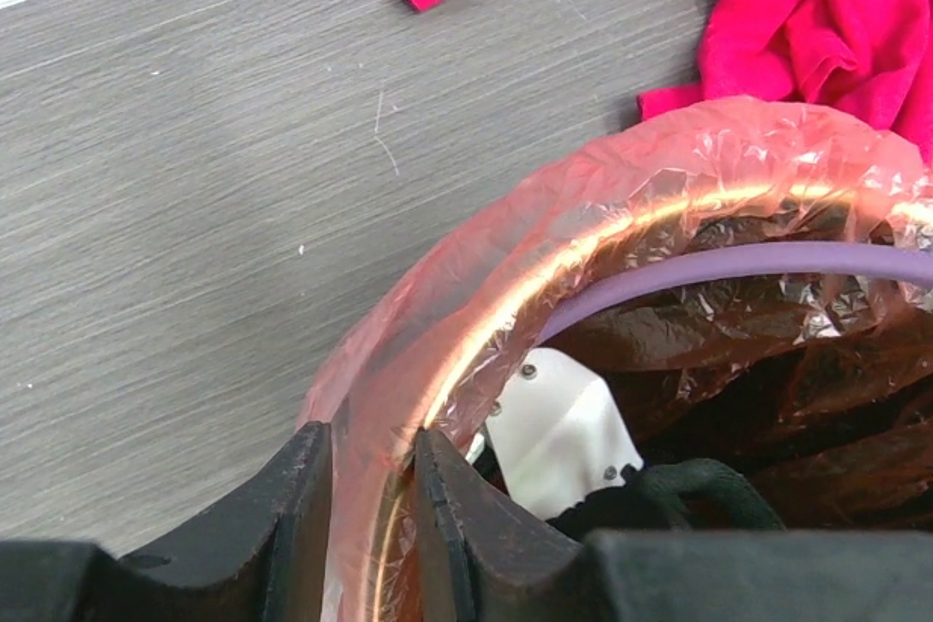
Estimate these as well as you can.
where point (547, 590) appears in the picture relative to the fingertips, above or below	below
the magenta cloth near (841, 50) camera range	40.2 cm
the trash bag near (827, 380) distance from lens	21.2 cm
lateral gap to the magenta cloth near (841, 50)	right by 28.9 cm
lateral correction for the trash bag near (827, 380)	right
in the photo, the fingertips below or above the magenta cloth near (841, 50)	below
